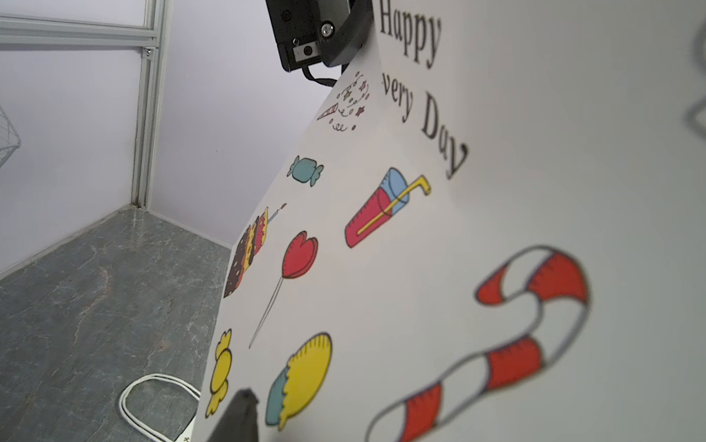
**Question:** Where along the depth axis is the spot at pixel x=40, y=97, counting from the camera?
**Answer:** 50.0 centimetres

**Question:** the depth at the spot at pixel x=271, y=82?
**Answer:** 71.1 centimetres

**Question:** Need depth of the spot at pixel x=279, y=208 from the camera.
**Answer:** 17.4 centimetres

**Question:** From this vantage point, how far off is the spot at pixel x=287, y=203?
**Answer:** 16.7 centimetres

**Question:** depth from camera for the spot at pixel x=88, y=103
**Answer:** 60.0 centimetres

